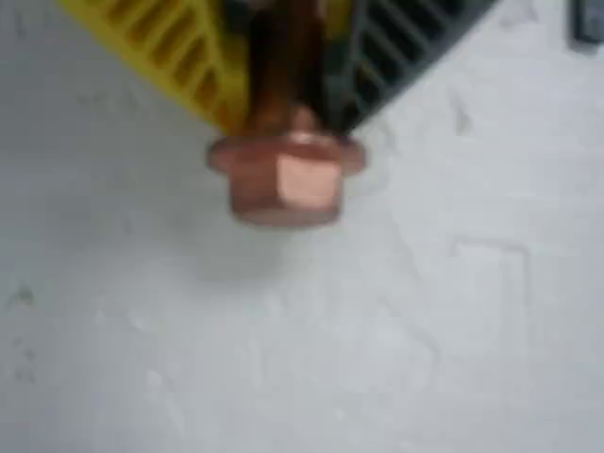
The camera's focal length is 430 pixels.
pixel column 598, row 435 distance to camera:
11.9 cm
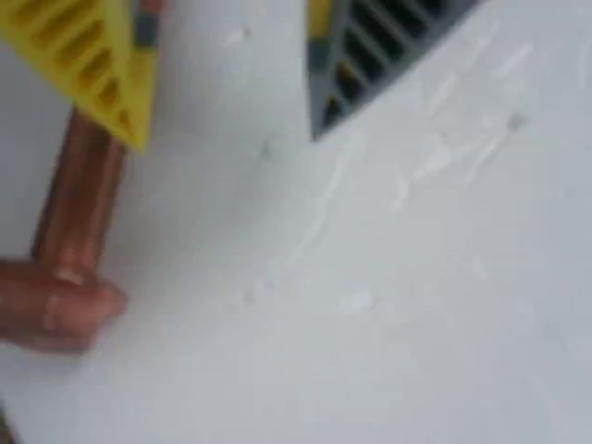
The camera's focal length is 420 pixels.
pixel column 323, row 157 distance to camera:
16.4 cm
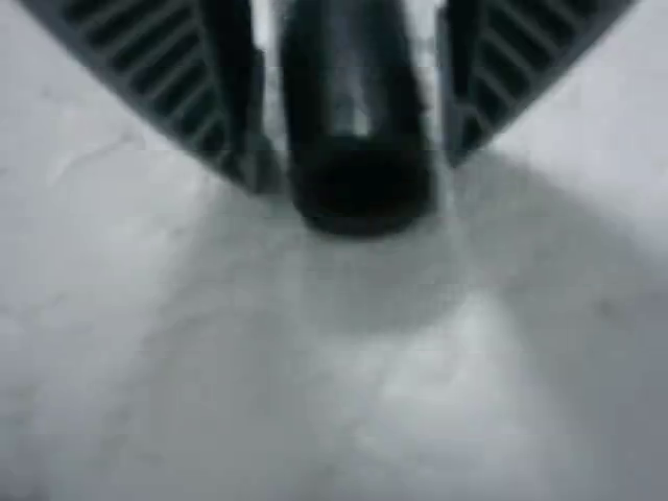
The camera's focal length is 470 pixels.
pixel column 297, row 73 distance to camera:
8.8 cm
